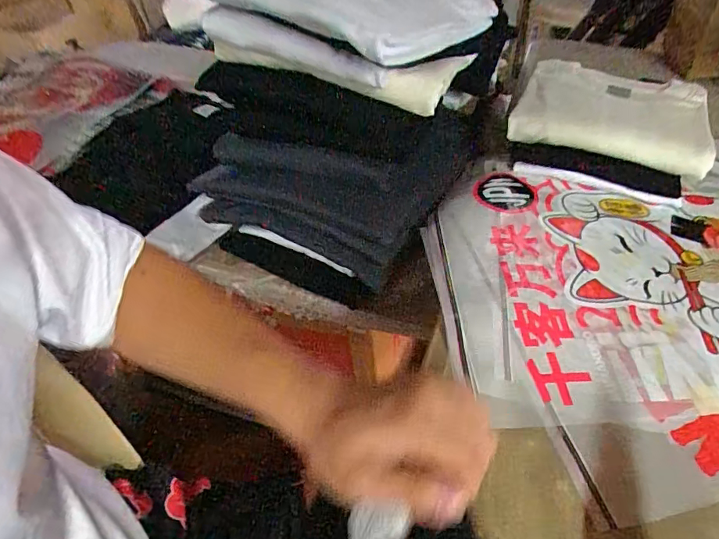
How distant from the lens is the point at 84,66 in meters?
0.94

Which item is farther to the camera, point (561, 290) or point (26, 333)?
point (561, 290)

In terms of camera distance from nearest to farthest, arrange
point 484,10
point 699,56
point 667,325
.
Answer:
point 667,325 < point 484,10 < point 699,56

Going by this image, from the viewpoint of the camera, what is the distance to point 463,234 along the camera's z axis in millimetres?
474

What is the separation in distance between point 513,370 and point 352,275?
0.788 ft

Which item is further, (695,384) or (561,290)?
(561,290)

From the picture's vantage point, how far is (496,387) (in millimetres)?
347

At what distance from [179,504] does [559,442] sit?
368 millimetres

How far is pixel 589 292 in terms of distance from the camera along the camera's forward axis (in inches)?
16.19

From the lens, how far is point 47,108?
90.6cm

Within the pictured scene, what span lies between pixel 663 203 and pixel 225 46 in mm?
493

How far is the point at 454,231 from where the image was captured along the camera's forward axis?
1.580 ft

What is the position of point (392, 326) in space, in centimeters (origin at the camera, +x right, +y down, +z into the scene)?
(4.1, 6.8, 55.6)

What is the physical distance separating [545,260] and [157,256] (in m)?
0.34

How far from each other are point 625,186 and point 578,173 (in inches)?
2.11

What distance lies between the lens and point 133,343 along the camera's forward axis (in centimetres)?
37.3

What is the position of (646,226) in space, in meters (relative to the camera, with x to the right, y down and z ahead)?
(0.311, -0.047, 0.478)

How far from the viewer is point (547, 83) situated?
0.56 meters

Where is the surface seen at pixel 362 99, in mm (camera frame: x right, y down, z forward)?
(4, -167, 457)

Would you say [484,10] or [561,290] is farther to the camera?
[484,10]

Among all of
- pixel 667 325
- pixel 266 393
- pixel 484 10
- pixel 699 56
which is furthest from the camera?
pixel 699 56

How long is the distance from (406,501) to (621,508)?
15.0cm

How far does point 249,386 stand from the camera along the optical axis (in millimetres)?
333
